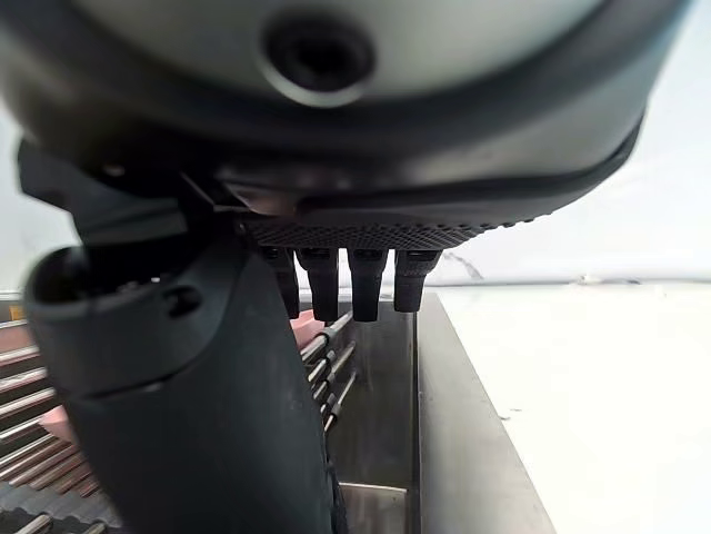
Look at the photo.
Q1. Depth reading at the point at 543,500?
A1. About 109 millimetres.

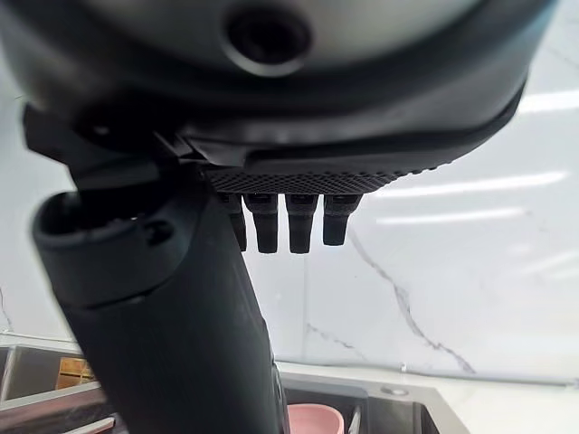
Q2. Depth reading at the point at 260,368?
A2. About 77 millimetres.

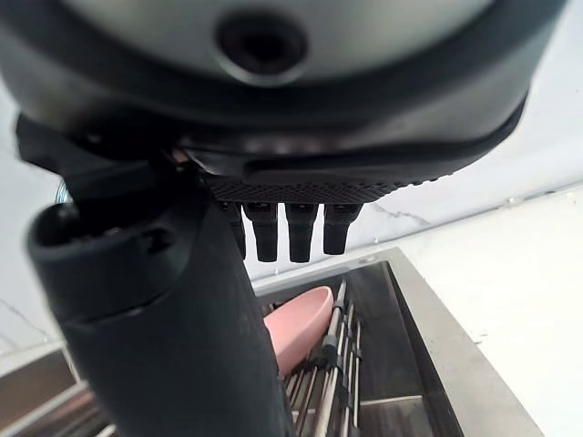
Q3. Depth reading at the point at 189,165?
A3. About 61 millimetres.

